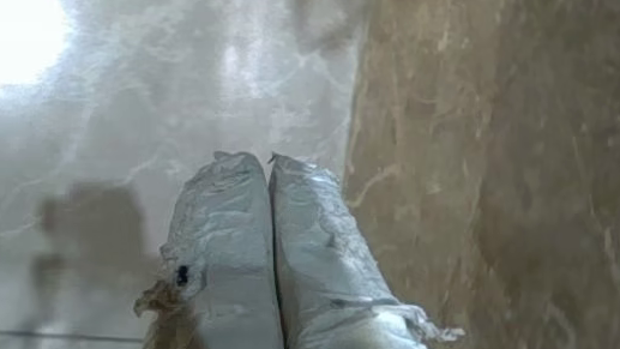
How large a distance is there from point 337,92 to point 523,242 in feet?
0.93

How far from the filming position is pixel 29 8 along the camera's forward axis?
61.6 cm

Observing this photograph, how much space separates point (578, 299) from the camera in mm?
433

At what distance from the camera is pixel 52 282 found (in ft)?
2.10

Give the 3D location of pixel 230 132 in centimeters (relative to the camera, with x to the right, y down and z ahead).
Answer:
(-7.1, -3.7, 68.6)

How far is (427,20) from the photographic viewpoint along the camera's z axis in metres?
0.62

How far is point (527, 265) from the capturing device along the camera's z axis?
47.5cm

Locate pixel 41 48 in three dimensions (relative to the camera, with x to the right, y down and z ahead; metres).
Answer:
(-0.222, -0.104, 0.622)

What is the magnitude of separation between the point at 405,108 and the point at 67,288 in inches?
12.58

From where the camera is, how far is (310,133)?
0.71m

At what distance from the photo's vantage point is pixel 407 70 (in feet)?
2.09

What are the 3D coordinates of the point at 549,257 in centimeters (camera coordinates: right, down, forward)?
(13.3, 4.8, 45.8)

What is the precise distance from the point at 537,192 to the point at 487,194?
48 millimetres

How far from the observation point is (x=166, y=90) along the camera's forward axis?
0.66 metres

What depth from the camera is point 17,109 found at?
2.032ft

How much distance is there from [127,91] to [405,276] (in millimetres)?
275

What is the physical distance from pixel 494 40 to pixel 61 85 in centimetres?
34.0
